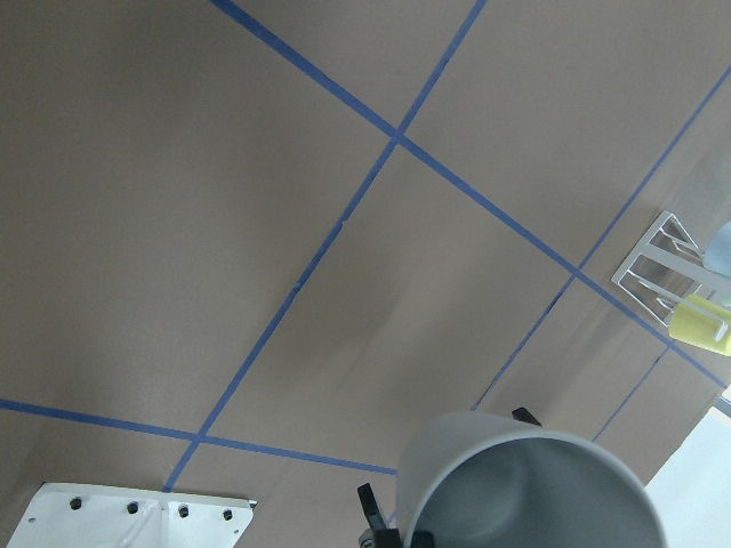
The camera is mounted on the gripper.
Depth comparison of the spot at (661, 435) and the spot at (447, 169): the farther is the spot at (661, 435).
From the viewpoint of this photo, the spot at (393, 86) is 0.506 metres away.
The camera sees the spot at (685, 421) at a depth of 1.243 metres.
